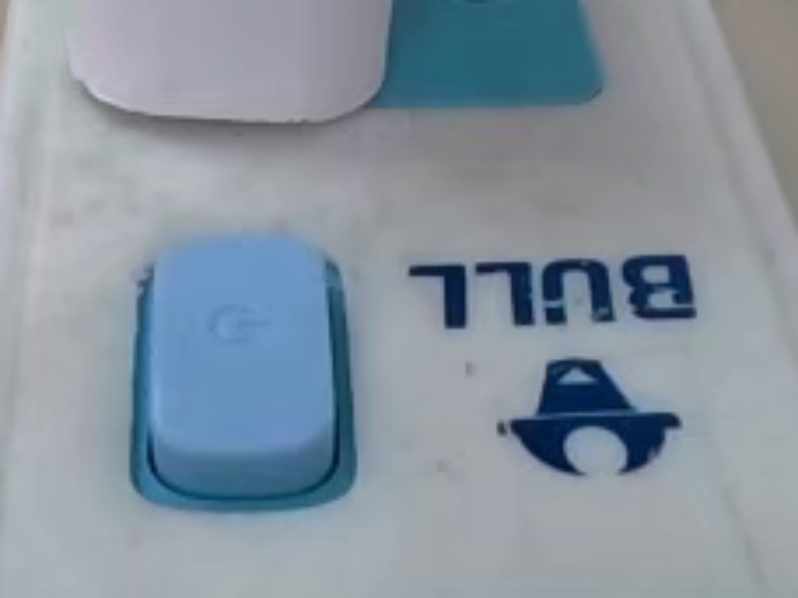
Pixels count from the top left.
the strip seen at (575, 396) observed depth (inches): 3
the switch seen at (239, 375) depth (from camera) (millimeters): 78
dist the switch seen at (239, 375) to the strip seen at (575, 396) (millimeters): 20
